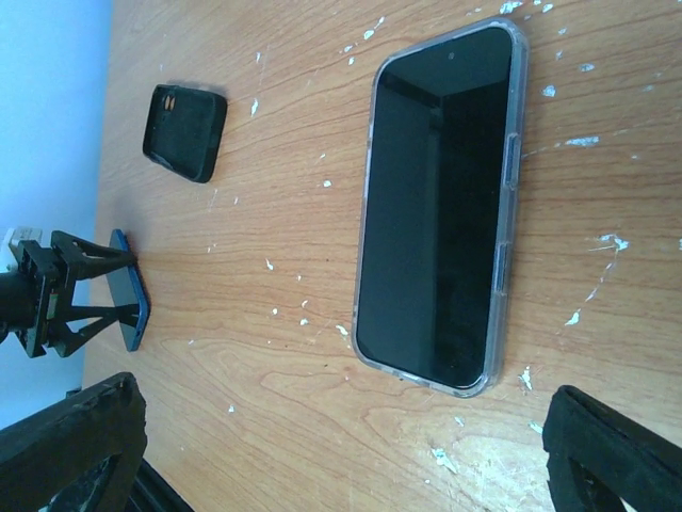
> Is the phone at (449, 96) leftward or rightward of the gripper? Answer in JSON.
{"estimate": "right"}
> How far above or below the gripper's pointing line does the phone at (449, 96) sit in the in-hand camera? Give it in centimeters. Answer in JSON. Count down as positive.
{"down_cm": -5.1}
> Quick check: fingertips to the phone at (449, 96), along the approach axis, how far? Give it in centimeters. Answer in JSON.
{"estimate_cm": 11.8}
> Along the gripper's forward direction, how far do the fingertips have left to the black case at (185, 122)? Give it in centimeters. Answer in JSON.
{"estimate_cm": 32.7}
